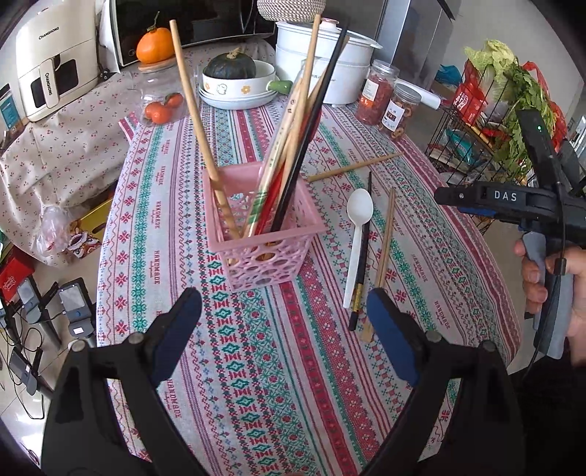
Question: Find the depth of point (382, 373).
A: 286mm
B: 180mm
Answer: B

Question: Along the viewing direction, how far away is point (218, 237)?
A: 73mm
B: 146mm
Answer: B

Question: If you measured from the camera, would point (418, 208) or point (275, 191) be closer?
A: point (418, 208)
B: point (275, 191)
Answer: B

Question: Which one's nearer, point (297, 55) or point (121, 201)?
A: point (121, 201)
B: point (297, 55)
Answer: A

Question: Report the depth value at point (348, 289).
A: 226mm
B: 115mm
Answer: A

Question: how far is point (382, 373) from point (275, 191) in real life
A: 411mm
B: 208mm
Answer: B

